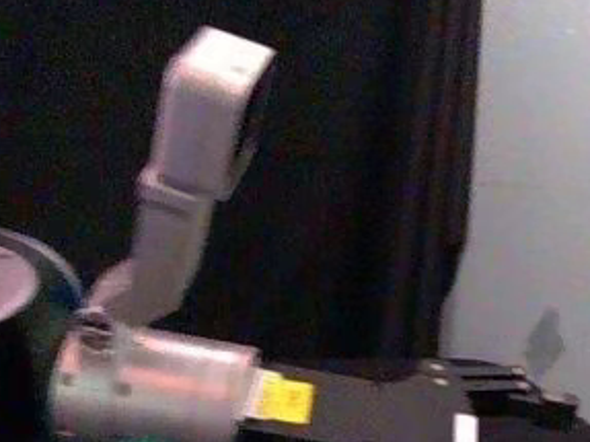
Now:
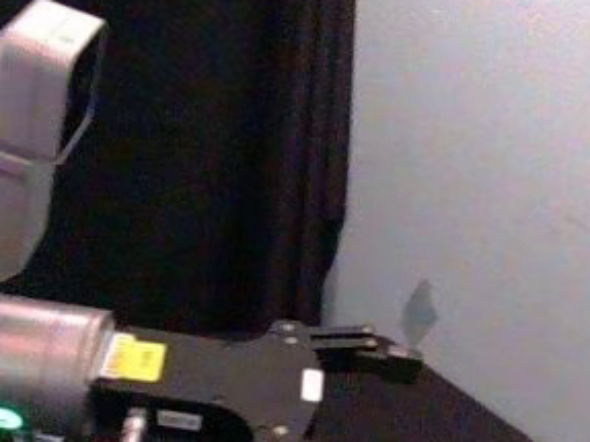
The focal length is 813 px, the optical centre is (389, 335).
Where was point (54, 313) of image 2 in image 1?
[204, 350]
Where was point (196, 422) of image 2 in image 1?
out of view
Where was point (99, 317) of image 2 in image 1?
[248, 355]
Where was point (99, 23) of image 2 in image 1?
[269, 53]
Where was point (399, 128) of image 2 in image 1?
[527, 151]
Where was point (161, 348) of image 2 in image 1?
[309, 388]
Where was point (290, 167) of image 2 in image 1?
[412, 191]
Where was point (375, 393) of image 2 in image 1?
[501, 426]
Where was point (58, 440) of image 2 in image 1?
out of view
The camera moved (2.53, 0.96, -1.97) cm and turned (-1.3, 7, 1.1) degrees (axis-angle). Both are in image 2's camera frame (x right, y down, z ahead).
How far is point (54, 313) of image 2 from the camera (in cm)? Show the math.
Same point in image 1: (204, 350)
Lens distortion: small
Corrected for the turn = (204, 350) rotated by (1.3, -7, -1.1) degrees = (96, 336)
Shift in x = 96 - 54 = 42 px
Pixels from centre = 96 - 389 = -293 px
Depth = (focal length * move right - pixels from centre * move ahead) / shift = (813 * 2.53 - (-293) * (-1.97)) / 42 = (2056.89 - 577.21) / 42 = 1479.68 / 42 = 35.2 cm
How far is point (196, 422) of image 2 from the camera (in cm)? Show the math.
Same point in image 1: out of view, so can't triangulate
Depth by eye ~ 35.0 cm
